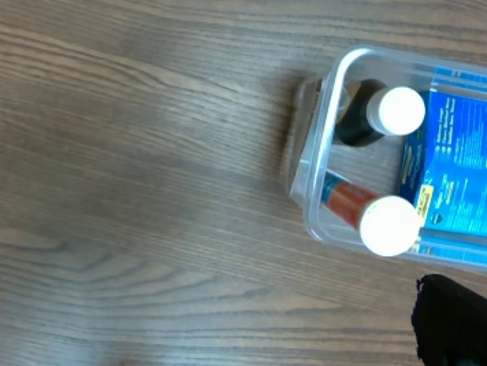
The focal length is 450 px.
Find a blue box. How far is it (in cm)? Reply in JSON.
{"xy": [460, 150], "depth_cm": 35.5}
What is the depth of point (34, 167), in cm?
36.1
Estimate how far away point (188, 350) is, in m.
0.380
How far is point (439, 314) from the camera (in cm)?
8.6
